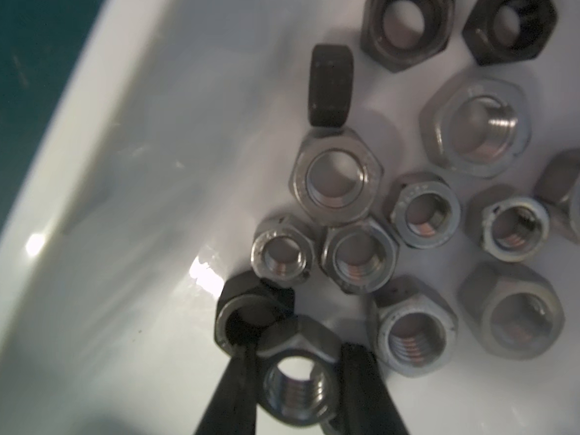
Q1. For my lab report, what is the width of the dull black nut seen at 333,61? (Unit: inches)
A1. 0.4

Q2. From where this photo was taken, how far away is the dull black nut seen at 333,61? (Unit: inches)
A2. 3.2

